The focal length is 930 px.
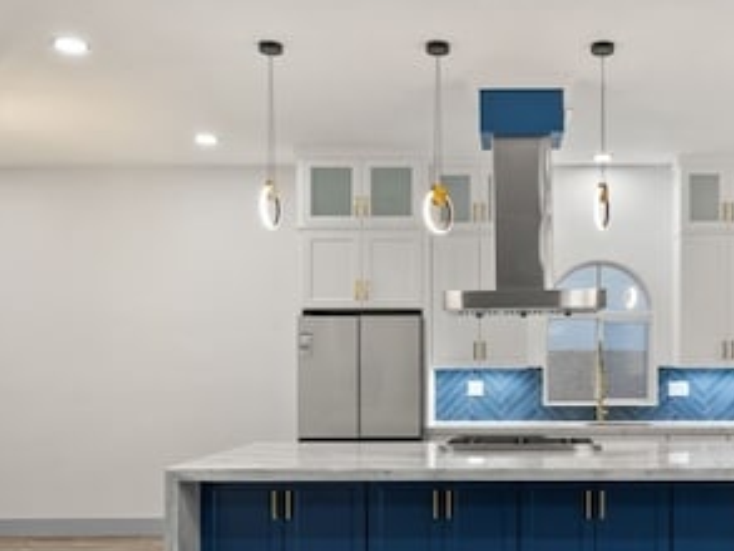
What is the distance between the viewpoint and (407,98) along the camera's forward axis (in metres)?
5.75

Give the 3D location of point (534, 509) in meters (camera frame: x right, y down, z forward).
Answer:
(0.81, 1.13, 4.35)

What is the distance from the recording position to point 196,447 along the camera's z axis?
25.5ft

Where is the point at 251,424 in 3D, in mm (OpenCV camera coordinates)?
(-918, 1232, 7748)

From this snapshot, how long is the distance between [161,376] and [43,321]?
1068 millimetres

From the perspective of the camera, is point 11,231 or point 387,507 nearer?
point 387,507

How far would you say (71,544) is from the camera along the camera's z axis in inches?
293

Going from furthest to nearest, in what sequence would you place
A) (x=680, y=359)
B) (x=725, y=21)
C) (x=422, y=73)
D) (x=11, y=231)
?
(x=11, y=231)
(x=680, y=359)
(x=422, y=73)
(x=725, y=21)

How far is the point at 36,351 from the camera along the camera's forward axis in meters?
8.10

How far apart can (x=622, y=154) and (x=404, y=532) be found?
373 cm

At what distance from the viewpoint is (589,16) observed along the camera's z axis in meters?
4.29

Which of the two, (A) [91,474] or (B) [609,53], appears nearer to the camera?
(B) [609,53]

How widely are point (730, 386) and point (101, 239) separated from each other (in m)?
5.28

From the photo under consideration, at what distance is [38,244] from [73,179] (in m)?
0.61

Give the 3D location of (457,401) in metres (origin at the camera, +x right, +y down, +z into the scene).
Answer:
(0.73, 1.02, 7.42)

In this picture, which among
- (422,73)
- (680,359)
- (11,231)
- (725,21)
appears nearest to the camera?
(725,21)

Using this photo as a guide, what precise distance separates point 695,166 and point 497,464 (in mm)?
3731

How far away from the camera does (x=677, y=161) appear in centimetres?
698

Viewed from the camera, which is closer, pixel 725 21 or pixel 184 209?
pixel 725 21

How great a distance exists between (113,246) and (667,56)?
16.3 feet

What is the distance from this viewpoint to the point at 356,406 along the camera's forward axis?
22.5ft

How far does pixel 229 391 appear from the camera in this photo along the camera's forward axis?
779 centimetres

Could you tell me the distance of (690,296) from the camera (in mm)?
6851
